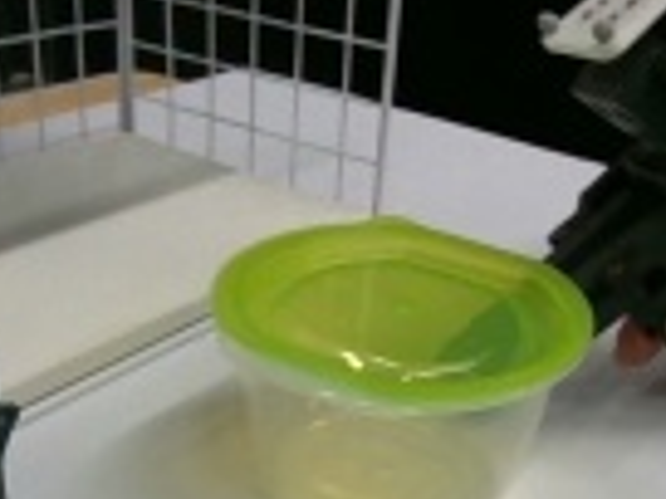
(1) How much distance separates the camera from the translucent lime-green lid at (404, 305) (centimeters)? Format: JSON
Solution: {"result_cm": 32.6}
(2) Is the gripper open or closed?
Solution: Can't tell from this view
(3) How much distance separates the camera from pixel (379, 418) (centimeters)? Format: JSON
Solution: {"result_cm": 26.6}
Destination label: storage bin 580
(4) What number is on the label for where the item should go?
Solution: 580
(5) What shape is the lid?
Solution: Round, with a small tab
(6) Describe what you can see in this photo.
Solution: A clear plastic tub with a see-through green lid stands on a white surface in the foreground. Behind it are a pale flat board and a metal wire grid, with a dark background beyond. Dark mechanical parts show at the right edge.
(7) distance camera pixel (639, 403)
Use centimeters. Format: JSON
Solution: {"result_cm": 37.5}
